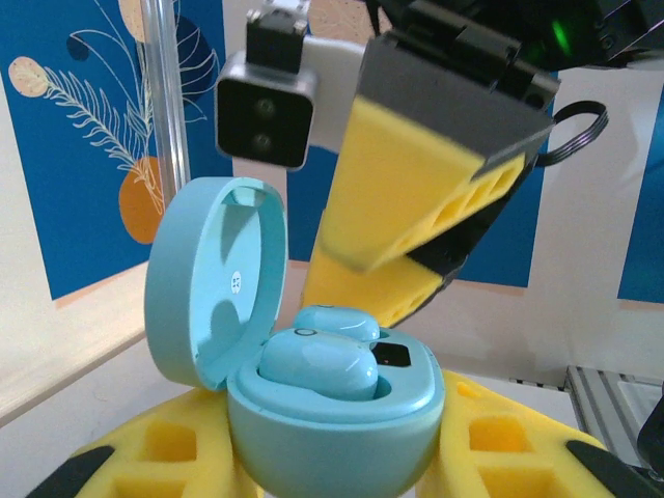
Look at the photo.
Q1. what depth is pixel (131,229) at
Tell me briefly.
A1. From the lens, pixel (131,229) is about 28.6 inches away.

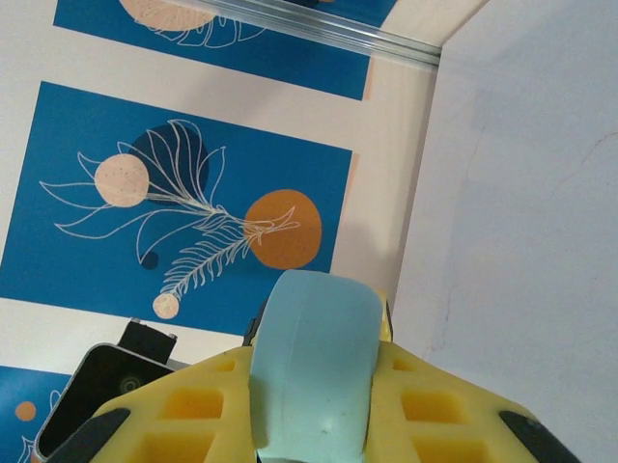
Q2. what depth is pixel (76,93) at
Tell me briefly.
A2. From the lens, pixel (76,93) is about 28.3 inches away.

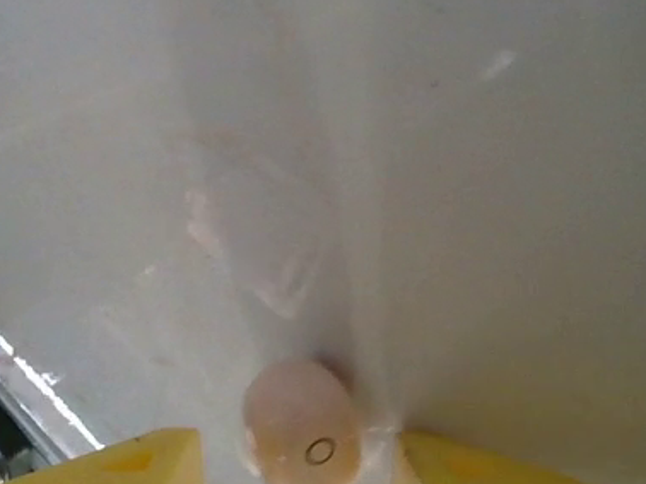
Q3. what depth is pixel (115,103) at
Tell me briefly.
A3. From the lens, pixel (115,103) is about 3.7 inches away.

